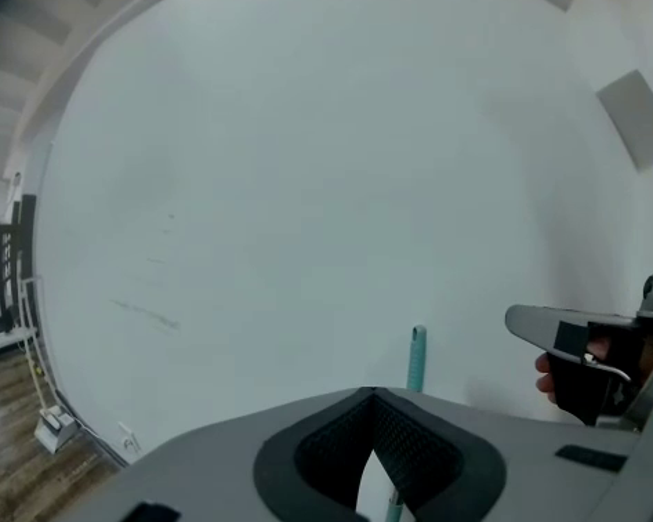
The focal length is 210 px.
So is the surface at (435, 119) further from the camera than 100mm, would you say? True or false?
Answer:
true
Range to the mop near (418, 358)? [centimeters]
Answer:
I'd estimate 27.8cm.
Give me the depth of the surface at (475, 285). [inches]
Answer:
Somewhere near 10.4in.
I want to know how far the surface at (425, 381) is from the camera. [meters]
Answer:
I'd say 0.277m.
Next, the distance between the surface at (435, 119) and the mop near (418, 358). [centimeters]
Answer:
Around 38.5cm.
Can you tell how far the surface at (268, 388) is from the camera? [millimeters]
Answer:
Its depth is about 335mm.
